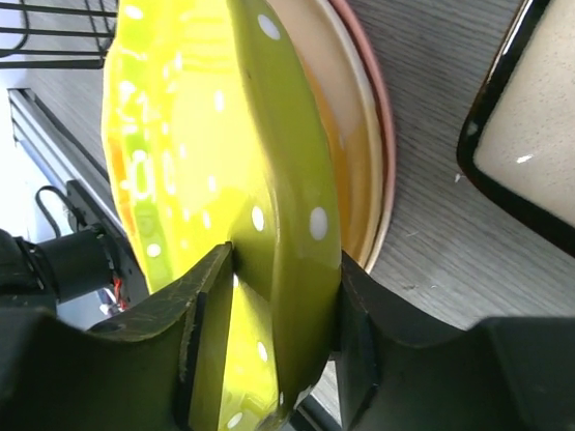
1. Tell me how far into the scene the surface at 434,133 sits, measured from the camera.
About 15.7 centimeters.
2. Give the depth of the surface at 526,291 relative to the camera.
I'd estimate 14.9 centimeters.
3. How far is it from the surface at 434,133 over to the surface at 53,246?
Approximately 35.9 centimeters.
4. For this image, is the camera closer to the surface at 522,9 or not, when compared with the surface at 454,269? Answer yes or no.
Yes.
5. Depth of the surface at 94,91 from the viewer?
I'd estimate 36.3 centimeters.
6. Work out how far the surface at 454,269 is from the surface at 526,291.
Estimated: 2.7 centimeters.
